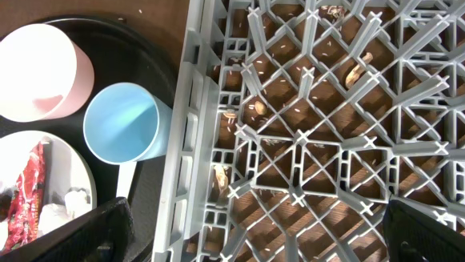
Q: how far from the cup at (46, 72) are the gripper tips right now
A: about 39.5 centimetres
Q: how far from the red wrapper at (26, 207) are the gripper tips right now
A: about 36.1 centimetres
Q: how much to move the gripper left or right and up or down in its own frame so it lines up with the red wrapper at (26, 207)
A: left: 27.8 centimetres, down: 15.8 centimetres
